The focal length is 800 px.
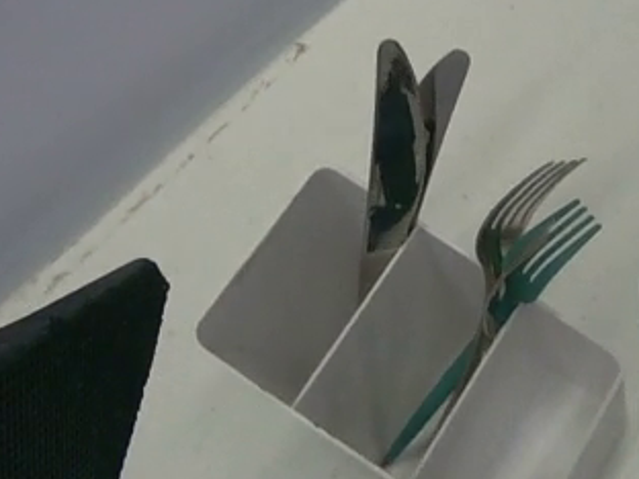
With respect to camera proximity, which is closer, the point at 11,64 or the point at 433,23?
the point at 11,64

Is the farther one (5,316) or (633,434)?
(5,316)

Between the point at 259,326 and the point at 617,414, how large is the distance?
162 mm

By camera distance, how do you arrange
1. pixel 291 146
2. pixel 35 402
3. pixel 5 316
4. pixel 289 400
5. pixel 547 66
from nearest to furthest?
pixel 35 402, pixel 289 400, pixel 547 66, pixel 291 146, pixel 5 316

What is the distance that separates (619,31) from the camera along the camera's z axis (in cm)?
49.3

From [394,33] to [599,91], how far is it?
0.519ft

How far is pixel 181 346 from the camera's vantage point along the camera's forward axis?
0.500 meters

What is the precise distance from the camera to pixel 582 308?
41.7 cm

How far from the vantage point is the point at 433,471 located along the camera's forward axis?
32.3cm

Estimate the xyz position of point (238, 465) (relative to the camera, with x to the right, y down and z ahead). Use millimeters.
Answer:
(-42, 121, 450)

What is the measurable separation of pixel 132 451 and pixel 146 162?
0.209m

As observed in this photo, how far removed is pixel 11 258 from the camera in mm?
592

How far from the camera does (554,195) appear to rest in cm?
45.7

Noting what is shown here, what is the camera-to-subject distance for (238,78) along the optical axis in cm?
60.2

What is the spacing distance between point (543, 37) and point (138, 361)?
44.1cm

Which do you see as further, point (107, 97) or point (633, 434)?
point (107, 97)

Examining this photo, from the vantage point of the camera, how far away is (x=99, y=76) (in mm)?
561

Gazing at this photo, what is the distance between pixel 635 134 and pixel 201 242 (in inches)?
11.11

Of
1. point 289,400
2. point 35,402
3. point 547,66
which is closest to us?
point 35,402

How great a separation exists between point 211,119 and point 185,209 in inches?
2.93

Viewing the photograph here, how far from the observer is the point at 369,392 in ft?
1.138

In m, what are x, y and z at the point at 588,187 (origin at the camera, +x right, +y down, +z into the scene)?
(0.157, -0.030, 0.449)

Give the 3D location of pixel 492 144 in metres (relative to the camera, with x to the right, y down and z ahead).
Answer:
(0.108, -0.060, 0.488)
